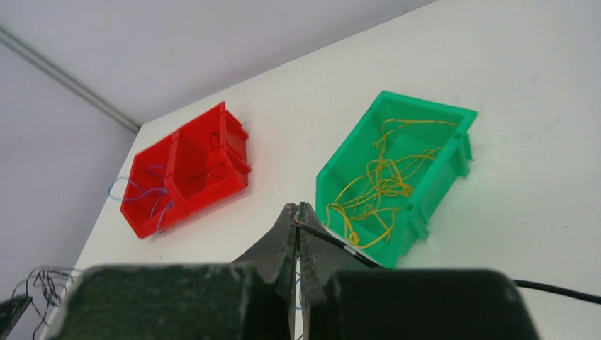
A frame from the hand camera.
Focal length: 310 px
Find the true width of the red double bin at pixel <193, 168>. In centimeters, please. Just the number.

26.9

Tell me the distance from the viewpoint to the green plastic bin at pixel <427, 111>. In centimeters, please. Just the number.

34.8

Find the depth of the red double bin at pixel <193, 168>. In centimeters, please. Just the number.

58.9

